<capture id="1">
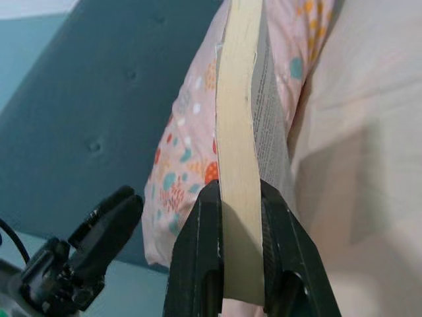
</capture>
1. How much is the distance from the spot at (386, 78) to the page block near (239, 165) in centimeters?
roughly 28.0 cm
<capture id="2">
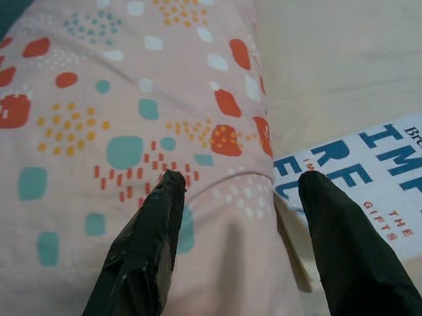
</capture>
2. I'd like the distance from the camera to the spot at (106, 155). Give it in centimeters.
roughly 20.0 cm
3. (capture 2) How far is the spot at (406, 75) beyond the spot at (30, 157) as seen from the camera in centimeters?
roughly 15.6 cm
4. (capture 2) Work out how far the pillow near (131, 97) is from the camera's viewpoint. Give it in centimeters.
roughly 22.9 cm
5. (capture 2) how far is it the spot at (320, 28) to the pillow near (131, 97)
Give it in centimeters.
roughly 35.6 cm
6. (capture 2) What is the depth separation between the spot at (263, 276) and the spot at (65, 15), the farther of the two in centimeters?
roughly 8.9 cm
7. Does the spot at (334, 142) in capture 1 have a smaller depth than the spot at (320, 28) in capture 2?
yes
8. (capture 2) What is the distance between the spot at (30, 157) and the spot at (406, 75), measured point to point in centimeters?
roughly 43.9 cm
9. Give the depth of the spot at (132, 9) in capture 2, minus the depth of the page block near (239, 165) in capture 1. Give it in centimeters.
19.7 cm
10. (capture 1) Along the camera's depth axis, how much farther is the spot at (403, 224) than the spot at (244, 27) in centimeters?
roughly 9.9 cm
